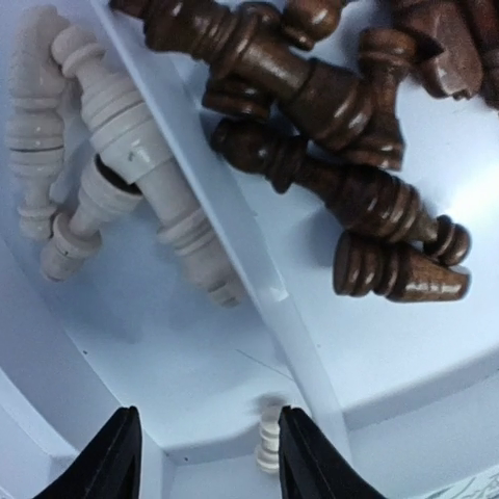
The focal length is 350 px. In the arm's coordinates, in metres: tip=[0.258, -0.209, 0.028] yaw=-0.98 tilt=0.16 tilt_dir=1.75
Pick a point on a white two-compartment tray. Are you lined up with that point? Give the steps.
White two-compartment tray: at (7, 364)
Where the gripper would land: (220, 373)
Error right in the picture ≈ -0.061 m
Error up in the picture ≈ 0.015 m
Picture right, in the arm's axes = (cos(yaw), sin(yaw)) = (cos(-0.98), sin(-0.98)) = (0.557, -0.830)
Picture up, in the arm's axes = (-sin(yaw), cos(yaw)) = (0.830, 0.557)
Move = error right × picture right + error up × picture up = -0.061 × (0.557, -0.830) + 0.015 × (0.830, 0.557) = (-0.022, 0.059) m
Target = tip + move = (0.258, -0.209) + (-0.022, 0.059) = (0.236, -0.150) m
Length of the move = √((-0.022)² + 0.059²) = 0.063 m
Lined up (within 0.02 m)? 0.063 ≥ 0.02, so no
